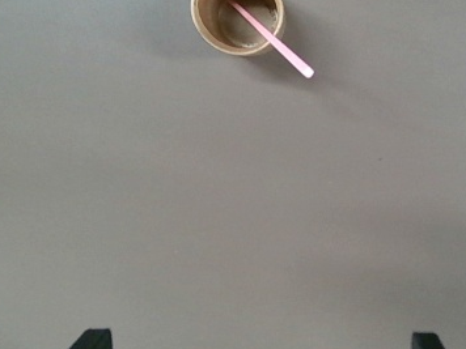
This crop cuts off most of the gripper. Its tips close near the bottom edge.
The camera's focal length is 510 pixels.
how far to the brown cup at 237,9 from the fingertips
Answer:
41.2 cm
